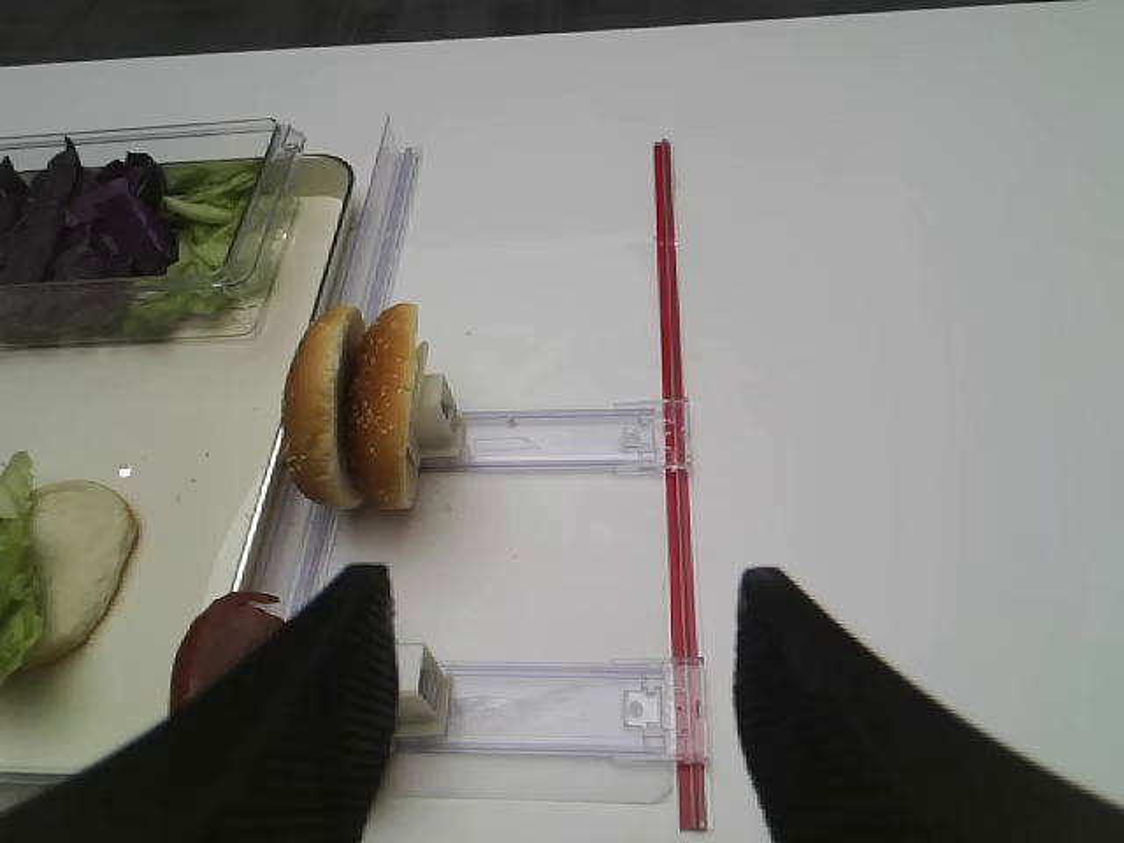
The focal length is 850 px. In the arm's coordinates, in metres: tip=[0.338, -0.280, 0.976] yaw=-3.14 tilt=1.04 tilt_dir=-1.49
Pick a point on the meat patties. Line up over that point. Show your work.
Meat patties: pixel (220, 641)
Going straight down, the gripper lands: below the image
Offset right in the image ~ -0.141 m
Offset up in the image ~ 0.069 m
Image right, in the arm's axes = (cos(yaw), sin(yaw)) = (cos(-3.14), sin(-3.14)) = (-1.000, -0.002)
Image up, in the arm's axes = (-sin(yaw), cos(yaw)) = (0.002, -1.000)
Move = offset right * image right + offset up * image up = -0.141 * (-1.000, -0.002) + 0.069 * (0.002, -1.000) = (0.141, -0.069) m
Target = tip + move = (0.338, -0.280) + (0.141, -0.069) = (0.479, -0.349) m
Distance to move = sqrt(0.141**2 + (-0.069)**2) = 0.157 m
Already lined up (within 0.02 m)? 0.157 >= 0.02, so no
